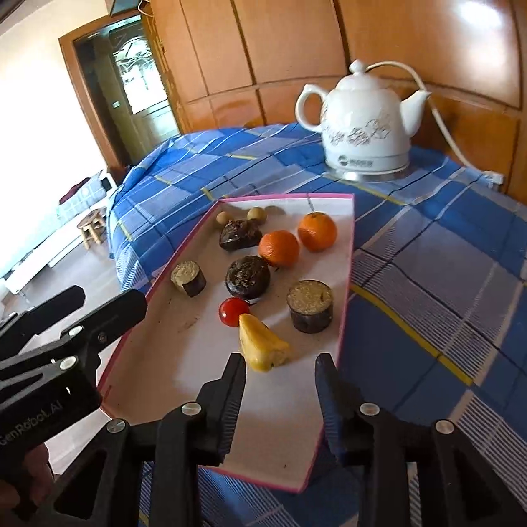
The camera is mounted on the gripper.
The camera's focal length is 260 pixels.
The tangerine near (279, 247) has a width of 0.039 m.
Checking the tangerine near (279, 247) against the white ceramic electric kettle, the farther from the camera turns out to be the white ceramic electric kettle.
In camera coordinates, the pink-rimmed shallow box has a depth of 0.213 m.
